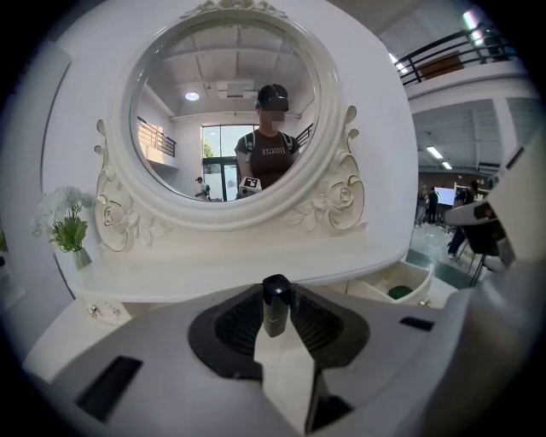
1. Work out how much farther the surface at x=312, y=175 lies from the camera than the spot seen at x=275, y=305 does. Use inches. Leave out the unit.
5.6
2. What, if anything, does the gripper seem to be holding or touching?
A small, dark, upright object
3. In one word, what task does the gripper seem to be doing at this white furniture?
Tidying
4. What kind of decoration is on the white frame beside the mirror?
It has carved, scrolling floral shapes.
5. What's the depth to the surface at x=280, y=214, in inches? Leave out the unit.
10.0
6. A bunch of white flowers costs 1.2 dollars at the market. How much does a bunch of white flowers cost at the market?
1.2 dollars
